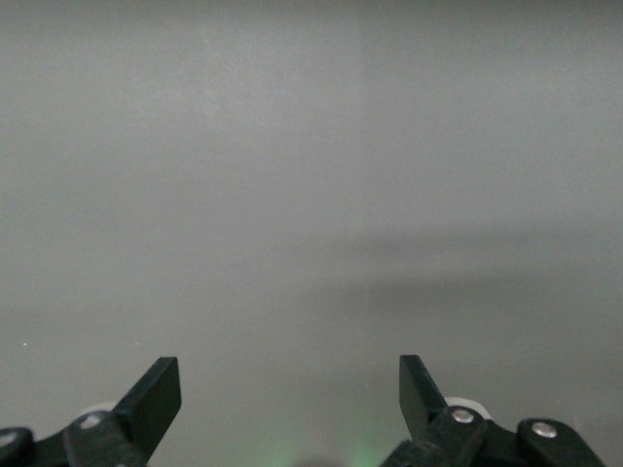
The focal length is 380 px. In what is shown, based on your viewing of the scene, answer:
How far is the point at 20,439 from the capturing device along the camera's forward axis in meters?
0.10

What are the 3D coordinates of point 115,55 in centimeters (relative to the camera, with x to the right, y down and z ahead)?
(-27.4, -25.0, 51.5)

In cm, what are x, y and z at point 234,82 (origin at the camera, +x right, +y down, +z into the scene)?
(-11.2, -21.6, 52.1)

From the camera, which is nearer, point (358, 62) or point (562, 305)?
point (358, 62)

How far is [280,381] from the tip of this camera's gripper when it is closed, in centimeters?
49.7

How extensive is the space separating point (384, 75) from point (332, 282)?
12.18 inches

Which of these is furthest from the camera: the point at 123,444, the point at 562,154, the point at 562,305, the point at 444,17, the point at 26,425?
the point at 26,425

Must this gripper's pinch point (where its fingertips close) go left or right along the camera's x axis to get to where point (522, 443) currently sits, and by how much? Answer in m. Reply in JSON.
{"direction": "right", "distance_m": 0.064}

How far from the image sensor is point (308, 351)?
2.012 feet

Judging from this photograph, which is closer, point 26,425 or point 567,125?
point 567,125

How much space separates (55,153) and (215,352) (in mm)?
385

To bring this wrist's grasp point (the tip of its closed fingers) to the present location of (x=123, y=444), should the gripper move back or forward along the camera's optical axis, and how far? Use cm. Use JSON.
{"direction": "back", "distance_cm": 7.0}

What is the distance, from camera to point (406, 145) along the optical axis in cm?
53.9

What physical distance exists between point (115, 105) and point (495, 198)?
56.6cm

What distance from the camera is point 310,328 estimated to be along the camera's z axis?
23.79 inches

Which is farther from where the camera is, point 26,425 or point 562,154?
point 26,425

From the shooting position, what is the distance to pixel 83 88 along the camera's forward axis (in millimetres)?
524

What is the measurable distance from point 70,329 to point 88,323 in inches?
1.26

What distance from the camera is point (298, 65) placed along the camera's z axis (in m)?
0.52

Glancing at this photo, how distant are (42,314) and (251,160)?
16.69 inches

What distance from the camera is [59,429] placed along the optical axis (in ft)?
2.13

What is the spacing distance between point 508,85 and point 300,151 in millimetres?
304

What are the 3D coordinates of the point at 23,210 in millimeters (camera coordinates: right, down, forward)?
(-438, -41, 564)

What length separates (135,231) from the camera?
0.57m

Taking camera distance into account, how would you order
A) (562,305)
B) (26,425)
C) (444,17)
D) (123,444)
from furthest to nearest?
1. (26,425)
2. (562,305)
3. (444,17)
4. (123,444)

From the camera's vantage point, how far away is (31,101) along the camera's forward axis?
0.53 meters

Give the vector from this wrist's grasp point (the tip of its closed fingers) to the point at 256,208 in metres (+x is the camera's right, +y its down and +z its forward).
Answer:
(-0.076, -0.105, 0.397)
